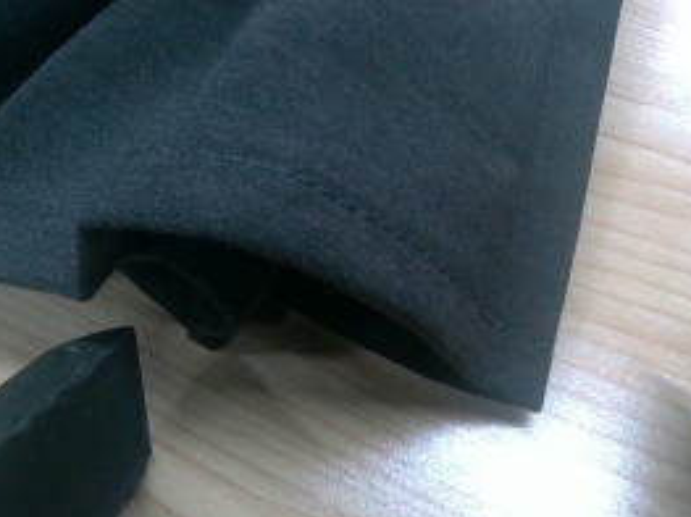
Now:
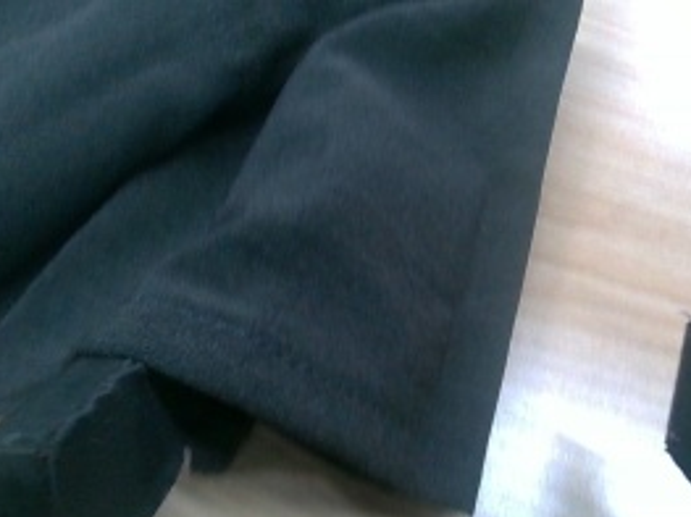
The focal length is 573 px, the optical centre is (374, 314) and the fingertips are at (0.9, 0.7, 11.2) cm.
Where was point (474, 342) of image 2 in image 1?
[543, 209]
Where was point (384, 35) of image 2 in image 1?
out of view
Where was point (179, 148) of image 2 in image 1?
out of view
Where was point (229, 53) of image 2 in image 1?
out of view
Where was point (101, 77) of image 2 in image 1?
out of view
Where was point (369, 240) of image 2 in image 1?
[416, 73]
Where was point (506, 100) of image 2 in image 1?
out of view
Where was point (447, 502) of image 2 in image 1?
[515, 391]
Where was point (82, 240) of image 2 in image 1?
[67, 53]
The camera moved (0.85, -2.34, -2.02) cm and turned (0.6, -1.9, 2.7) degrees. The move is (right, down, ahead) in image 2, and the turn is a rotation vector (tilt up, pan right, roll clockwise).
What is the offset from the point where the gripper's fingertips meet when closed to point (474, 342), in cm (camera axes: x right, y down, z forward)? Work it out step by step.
In image 1: (543, 209)
Lens distortion: small
Corrected for the turn = (543, 209) rotated by (-0.6, 1.9, -2.7) degrees = (558, 206)
Disparity in y = 206 - 342 = -136 px
Pixels from centre = 206 - 314 = -108 px
Depth = (focal length * move down - pixels from centre * move ahead) / disparity = (573 * (-2.34) - (-108) * (-2.02)) / (-136) = (-1340.82 - 218.16) / (-136) = -1558.98 / (-136) = 11.5 cm
Right of the camera = (x - centre x) * depth / focal length = (474 - 374) * 11.5 / 573 = 2.0 cm
Down from the camera = (y - centre y) * depth / focal length = (342 - 314) * 11.5 / 573 = 0.6 cm
Offset = (right, down, depth) - fingertips = (2.0, 0.6, 11.5) - (0.9, 0.7, 11.2) = (1.1, -0.1, 0.3) cm
Between the fingers? yes
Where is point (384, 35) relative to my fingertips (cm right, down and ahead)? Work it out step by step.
In image 1: out of view, so can't triangulate
Depth by eye ~ 13.3 cm
Right of the camera = (x - centre x) * depth / focal length = (384 - 374) * 13.3 / 573 = 0.2 cm
Down from the camera = (y - centre y) * depth / focal length = (35 - 314) * 13.3 / 573 = -6.5 cm
Offset = (right, down, depth) - fingertips = (0.2, -6.5, 13.3) - (0.9, 0.7, 11.2) = (-0.7, -7.2, 2.1) cm
Between the fingers? no
